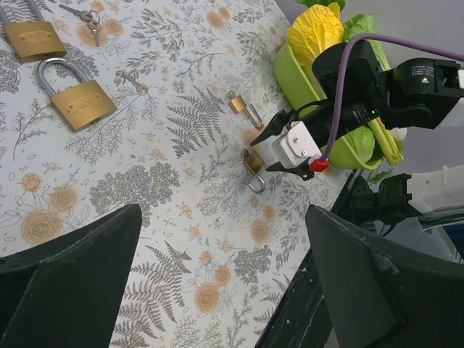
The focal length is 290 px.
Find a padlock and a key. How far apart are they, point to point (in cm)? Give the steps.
Padlock: at (84, 103), depth ≈ 37.3 cm
Key: at (85, 16), depth ≈ 42.3 cm
Gap in the image plane ≈ 14.6 cm
Depth gap = 42.3 − 37.3 = 5.0 cm
Straight-line distance = √(gap in the image plane² + depth gap²) = √(14.6² + 5.0²) = 15.4 cm
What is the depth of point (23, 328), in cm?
6.6
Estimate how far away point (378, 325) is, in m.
0.08
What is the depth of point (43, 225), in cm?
32.8
